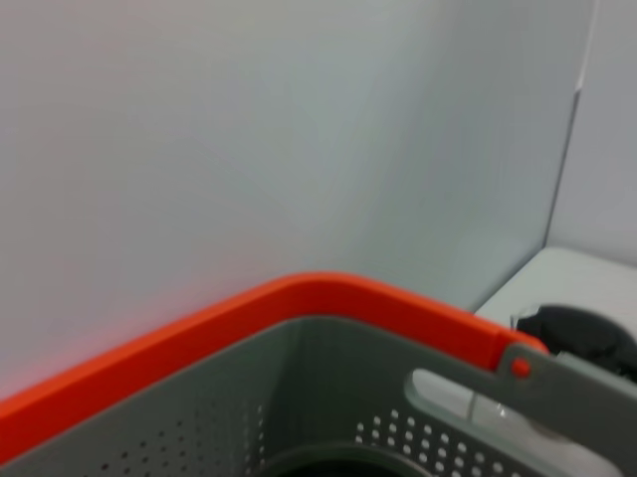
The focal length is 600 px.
Along the viewing direction, how far away is the spot at pixel (24,210) (cm)?
=> roughly 22.6 centimeters
Checking: how far is the spot at pixel (138,436) from my camera right now (cm)?
=> roughly 28.5 centimeters
From where the camera stands, is the spot at pixel (531,386) or the spot at pixel (477,104) closer?
=> the spot at pixel (531,386)
Depth-wise, which is further back, the spot at pixel (390,251) or the spot at pixel (580,439)?
=> the spot at pixel (390,251)
